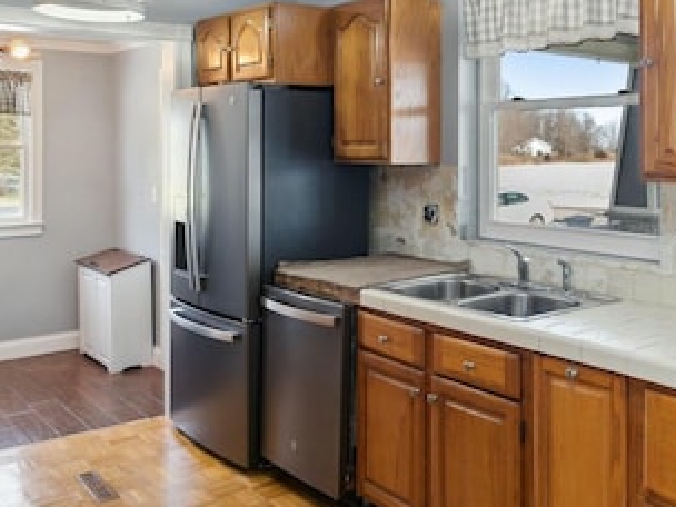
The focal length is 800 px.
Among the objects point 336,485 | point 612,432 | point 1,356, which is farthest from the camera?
point 1,356

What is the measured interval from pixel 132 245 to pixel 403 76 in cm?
312

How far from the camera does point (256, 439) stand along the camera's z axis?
3717 mm

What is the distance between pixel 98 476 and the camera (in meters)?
3.77

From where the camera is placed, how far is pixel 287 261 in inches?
146

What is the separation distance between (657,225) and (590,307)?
17.4 inches

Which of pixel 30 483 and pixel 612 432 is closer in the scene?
pixel 612 432

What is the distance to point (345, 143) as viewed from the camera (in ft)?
12.1

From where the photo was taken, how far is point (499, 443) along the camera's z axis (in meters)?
2.57

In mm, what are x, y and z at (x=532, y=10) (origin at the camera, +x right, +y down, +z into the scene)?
(785, -983, 3104)

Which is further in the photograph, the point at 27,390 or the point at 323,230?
the point at 27,390

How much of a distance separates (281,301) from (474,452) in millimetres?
1163

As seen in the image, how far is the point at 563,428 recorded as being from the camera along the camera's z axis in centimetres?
234

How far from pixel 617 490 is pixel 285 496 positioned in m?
1.68

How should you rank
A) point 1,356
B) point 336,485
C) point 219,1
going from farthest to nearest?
point 1,356 > point 219,1 > point 336,485

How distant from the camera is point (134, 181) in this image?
19.3 ft

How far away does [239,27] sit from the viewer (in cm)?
389

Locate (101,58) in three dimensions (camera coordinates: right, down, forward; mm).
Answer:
(-1745, -1459, 6082)

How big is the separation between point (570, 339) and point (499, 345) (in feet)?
0.98

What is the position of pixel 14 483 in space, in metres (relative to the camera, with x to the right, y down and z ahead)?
(-1.38, 0.98, 3.72)

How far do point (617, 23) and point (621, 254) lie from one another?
86 cm

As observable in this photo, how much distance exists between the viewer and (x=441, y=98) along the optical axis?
361 cm

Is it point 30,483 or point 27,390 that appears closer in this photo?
point 30,483
